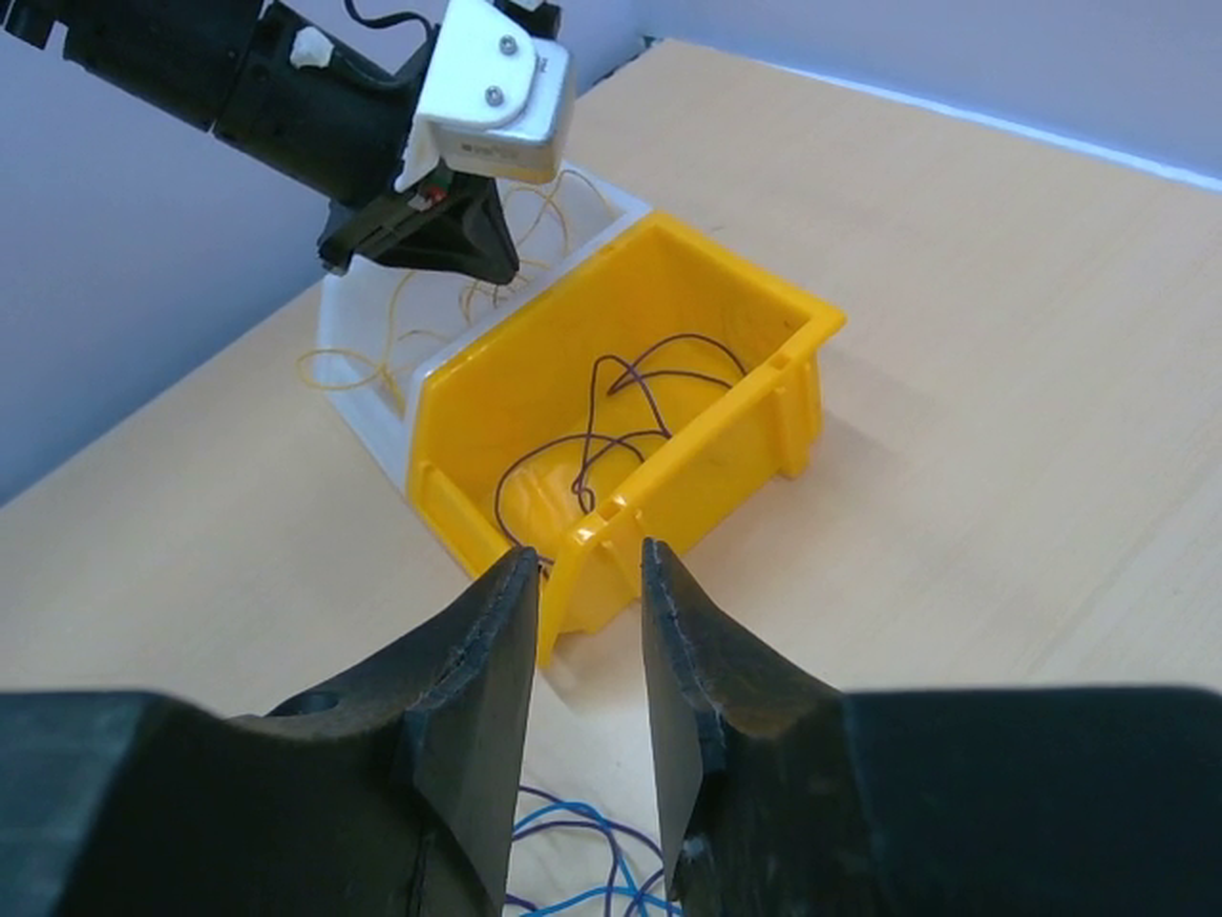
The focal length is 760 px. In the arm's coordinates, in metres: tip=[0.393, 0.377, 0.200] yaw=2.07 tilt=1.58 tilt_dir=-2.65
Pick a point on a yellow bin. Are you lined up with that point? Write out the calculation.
Yellow bin: at (764, 308)
Going straight down, the gripper lands at: (717, 810)
Gap right in the picture ≈ 0.049 m
Gap up in the picture ≈ 0.178 m
Picture right, in the arm's axes = (cos(yaw), sin(yaw)) = (cos(2.07), sin(2.07)) = (-0.479, 0.878)
Picture up, in the arm's axes = (-sin(yaw), cos(yaw)) = (-0.878, -0.479)
Move = gap right * picture right + gap up * picture up = 0.049 * (-0.479, 0.878) + 0.178 * (-0.878, -0.479) = (-0.180, -0.042) m
Target = tip + move = (0.393, 0.377) + (-0.180, -0.042) = (0.213, 0.335) m
Distance to move = sqrt((-0.180)^2 + (-0.042)^2) = 0.185 m
Lined up (within 0.02 m)? 0.185 >= 0.02, so no
